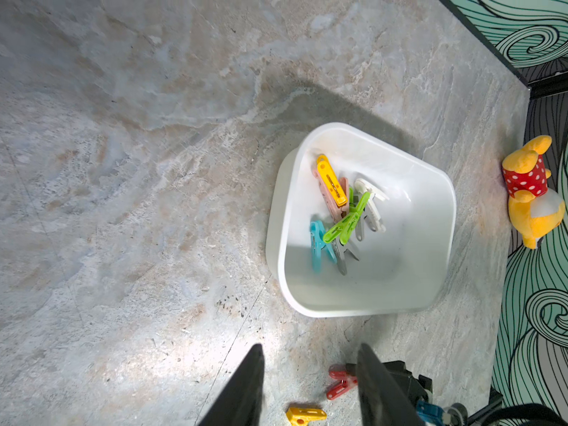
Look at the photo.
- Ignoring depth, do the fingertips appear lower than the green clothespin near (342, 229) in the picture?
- Yes.
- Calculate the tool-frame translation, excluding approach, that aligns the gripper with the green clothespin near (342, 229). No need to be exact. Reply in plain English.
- The alignment correction needed for the green clothespin near (342, 229) in the gripper's own frame is 4 centimeters right and 5 centimeters down.
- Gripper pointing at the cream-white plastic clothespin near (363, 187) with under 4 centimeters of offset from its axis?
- no
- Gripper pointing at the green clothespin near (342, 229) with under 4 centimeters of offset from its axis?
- no
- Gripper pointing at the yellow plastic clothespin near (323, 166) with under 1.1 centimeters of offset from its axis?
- no
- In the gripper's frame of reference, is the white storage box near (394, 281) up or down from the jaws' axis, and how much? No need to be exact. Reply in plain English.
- The TCP, moving up or down in the gripper's frame to center on the white storage box near (394, 281), needs to go 15 centimeters down.
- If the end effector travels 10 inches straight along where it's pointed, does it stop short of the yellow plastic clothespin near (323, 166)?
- no
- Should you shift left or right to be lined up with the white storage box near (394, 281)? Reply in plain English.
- The side of the gripper that the white storage box near (394, 281) is on is the right.
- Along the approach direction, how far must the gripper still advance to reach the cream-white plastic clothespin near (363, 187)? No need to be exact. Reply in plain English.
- The remaining forward travel before the fingers are even with the cream-white plastic clothespin near (363, 187) is 22 centimeters.
